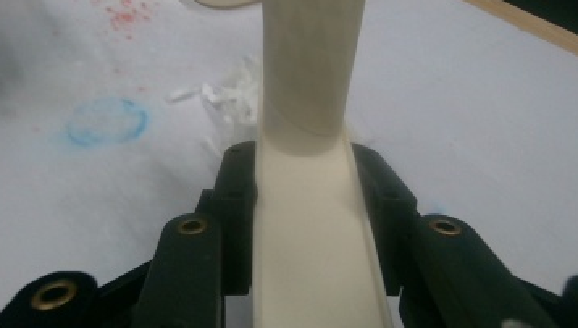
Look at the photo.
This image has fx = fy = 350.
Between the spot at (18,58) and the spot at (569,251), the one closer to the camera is the spot at (569,251).
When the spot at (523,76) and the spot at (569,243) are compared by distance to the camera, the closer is the spot at (569,243).
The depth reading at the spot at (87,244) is 16.7 centimetres.
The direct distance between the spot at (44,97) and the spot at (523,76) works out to 37.8 centimetres.
